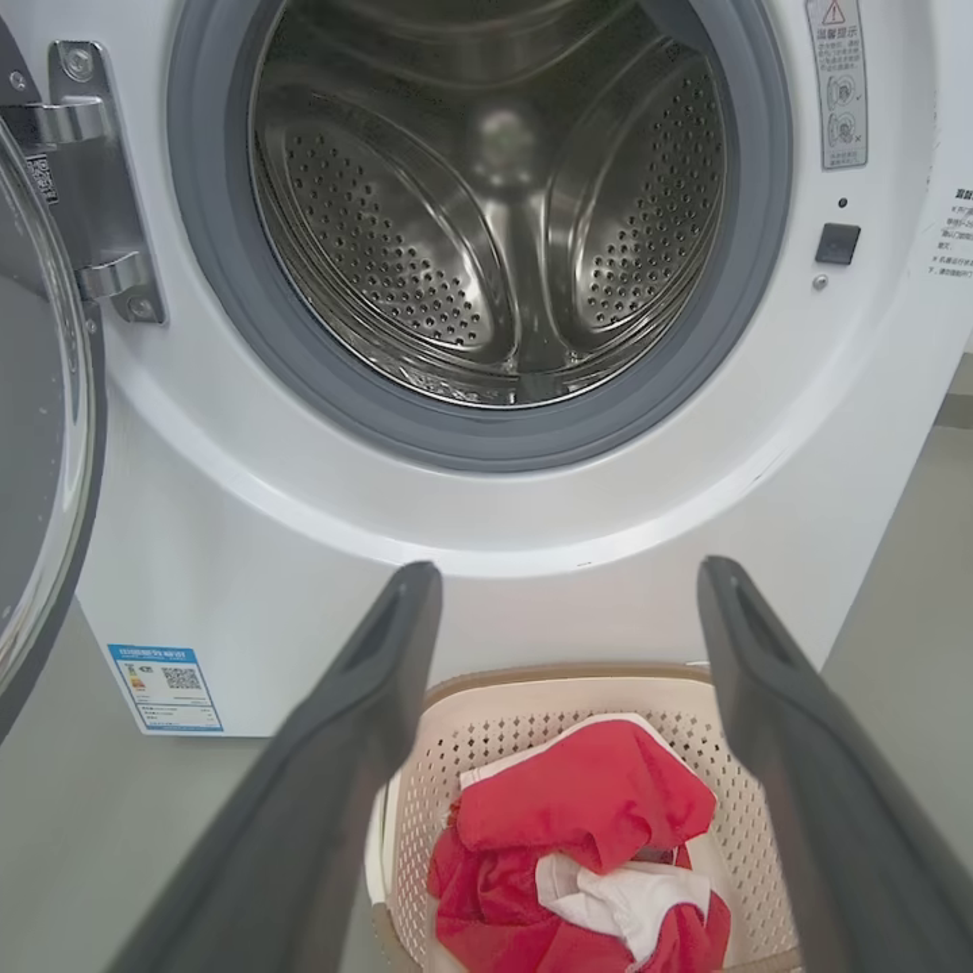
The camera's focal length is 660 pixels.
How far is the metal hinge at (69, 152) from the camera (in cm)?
31.5
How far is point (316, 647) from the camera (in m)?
0.517
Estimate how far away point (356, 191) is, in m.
0.630
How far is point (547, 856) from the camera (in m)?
0.449
